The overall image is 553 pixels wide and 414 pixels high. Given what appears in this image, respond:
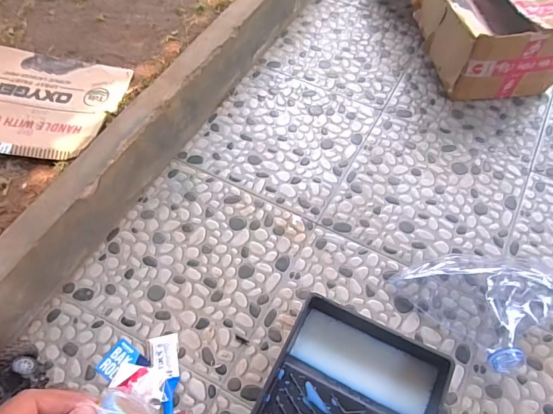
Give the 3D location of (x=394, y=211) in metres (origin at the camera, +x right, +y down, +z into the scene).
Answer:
(0.273, 0.012, 0.912)

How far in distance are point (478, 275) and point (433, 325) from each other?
14.1cm

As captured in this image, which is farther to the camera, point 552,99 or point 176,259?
point 552,99

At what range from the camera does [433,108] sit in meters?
1.074

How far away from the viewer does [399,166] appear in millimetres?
976

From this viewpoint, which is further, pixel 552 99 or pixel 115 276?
pixel 552 99

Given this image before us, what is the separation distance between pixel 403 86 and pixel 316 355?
0.771 metres

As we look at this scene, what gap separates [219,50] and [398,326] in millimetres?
765

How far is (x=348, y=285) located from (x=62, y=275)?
0.584 meters

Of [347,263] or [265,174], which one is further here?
[265,174]

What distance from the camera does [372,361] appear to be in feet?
2.375

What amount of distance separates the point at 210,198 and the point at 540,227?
754 millimetres

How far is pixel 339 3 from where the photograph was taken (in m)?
1.316

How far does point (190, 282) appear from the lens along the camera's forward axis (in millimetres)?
823

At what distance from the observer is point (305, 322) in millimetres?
749

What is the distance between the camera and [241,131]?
104.1 cm

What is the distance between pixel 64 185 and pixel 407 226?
71.8cm

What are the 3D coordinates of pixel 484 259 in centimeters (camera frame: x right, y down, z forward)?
(45.0, 11.5, 84.1)

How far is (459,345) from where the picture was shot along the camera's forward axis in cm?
74.7

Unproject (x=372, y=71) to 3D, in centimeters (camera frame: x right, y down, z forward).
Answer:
(27.3, -37.7, 114.5)

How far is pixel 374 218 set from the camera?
903mm

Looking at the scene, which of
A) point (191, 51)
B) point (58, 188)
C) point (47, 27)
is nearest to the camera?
point (58, 188)

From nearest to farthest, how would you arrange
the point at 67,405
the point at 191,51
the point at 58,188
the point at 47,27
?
the point at 67,405, the point at 58,188, the point at 191,51, the point at 47,27
